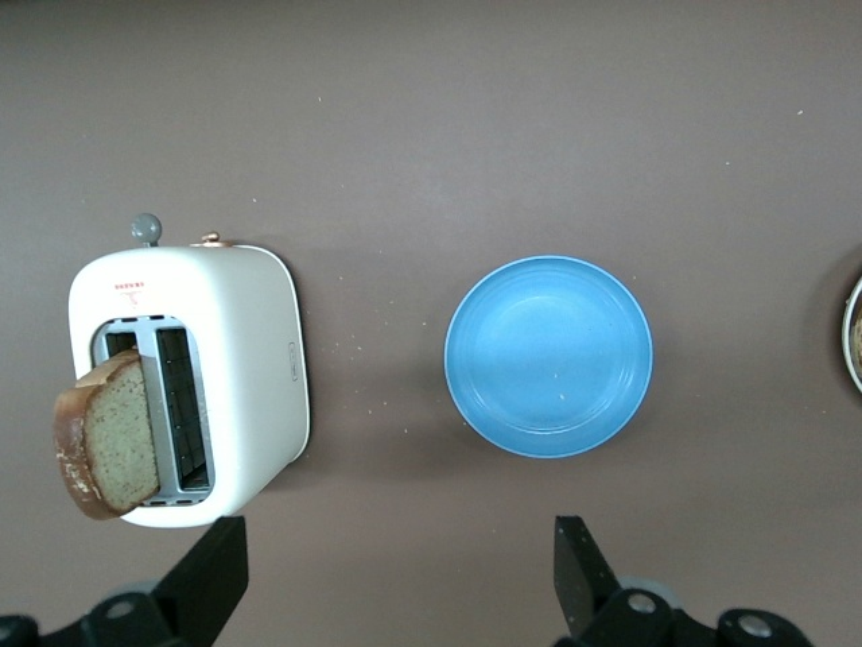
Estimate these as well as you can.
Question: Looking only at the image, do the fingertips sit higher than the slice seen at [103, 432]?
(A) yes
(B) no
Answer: (B)

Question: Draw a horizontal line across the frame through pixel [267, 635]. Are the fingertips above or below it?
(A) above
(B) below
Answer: (A)

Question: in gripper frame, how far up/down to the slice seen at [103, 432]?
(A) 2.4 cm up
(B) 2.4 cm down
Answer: (B)

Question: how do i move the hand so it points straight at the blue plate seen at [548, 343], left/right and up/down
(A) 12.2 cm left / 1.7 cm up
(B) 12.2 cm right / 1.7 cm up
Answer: (B)

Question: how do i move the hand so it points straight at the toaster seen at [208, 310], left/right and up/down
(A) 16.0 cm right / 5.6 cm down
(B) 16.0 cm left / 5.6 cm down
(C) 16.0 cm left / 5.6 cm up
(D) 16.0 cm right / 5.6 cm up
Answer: (C)

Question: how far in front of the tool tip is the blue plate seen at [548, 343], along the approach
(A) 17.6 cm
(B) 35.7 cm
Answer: (B)

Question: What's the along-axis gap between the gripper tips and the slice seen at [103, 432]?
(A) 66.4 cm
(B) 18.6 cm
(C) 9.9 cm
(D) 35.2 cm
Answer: (B)

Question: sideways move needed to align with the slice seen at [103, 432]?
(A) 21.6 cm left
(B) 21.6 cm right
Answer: (A)

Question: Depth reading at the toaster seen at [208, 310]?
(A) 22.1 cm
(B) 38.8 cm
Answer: (B)

